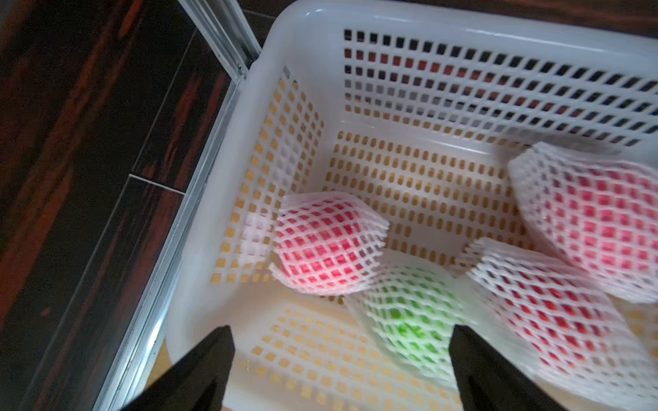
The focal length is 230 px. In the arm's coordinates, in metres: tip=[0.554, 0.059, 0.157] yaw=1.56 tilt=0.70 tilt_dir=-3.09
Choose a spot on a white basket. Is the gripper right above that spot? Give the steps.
White basket: pixel (320, 17)
Spot straight below the gripper: (344, 298)
Error right in the image: about -0.013 m
Error up in the image: about 0.194 m
Image right, in the arm's axes = (cos(yaw), sin(yaw)) = (cos(1.56), sin(1.56)) = (0.011, 1.000)
Image up, in the arm's axes = (-sin(yaw), cos(yaw)) = (-1.000, 0.011)
Move = error right * image right + error up * image up = -0.013 * (0.011, 1.000) + 0.194 * (-1.000, 0.011) = (-0.194, -0.011) m
Target = tip + move = (0.554, 0.059) + (-0.194, -0.011) = (0.360, 0.048) m
Distance to move = sqrt((-0.194)^2 + (-0.011)^2) = 0.194 m
Lined up (within 0.02 m)? 0.194 >= 0.02, so no
